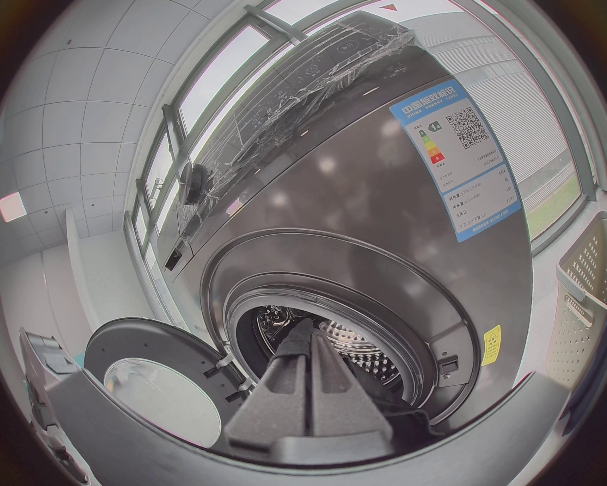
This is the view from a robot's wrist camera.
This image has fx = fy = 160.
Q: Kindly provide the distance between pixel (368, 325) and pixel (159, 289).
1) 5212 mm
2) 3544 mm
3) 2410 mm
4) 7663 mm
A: 2
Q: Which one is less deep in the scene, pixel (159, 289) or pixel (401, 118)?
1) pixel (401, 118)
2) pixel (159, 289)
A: 1
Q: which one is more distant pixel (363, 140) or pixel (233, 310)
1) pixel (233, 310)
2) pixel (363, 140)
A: 1
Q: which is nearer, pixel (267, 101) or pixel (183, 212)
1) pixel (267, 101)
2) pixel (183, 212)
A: 1
